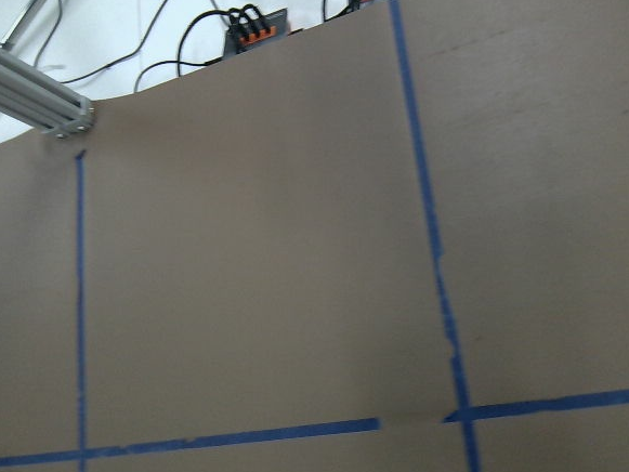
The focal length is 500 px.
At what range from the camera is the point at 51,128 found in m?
0.583

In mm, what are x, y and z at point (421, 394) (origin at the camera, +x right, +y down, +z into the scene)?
(87, 129, 406)

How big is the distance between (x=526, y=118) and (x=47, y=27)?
2.644 ft

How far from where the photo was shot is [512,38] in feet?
1.483

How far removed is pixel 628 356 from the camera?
1.212 feet

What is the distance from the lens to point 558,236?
403 mm

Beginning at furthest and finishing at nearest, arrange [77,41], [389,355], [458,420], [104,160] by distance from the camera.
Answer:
1. [77,41]
2. [104,160]
3. [389,355]
4. [458,420]

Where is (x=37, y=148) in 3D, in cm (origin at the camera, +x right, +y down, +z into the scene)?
(-32.4, -10.2, 59.0)

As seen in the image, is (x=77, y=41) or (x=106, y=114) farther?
(x=77, y=41)

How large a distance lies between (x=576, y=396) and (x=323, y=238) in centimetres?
24.0

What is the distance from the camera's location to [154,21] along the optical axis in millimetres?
783

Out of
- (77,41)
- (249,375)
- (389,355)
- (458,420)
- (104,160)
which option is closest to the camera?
(458,420)

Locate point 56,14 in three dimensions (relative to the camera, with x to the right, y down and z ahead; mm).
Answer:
(-438, -376, 856)

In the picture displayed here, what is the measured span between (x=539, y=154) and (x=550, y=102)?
0.049 meters

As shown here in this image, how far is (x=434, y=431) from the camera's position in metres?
0.397

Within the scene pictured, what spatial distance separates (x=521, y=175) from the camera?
422mm

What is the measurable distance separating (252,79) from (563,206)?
325 millimetres

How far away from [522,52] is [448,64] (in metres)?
0.065

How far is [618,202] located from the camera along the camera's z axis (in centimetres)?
39.5

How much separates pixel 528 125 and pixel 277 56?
10.17 inches

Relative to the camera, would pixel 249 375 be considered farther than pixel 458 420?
Yes

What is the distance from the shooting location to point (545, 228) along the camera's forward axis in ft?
1.336

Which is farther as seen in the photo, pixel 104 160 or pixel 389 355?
pixel 104 160
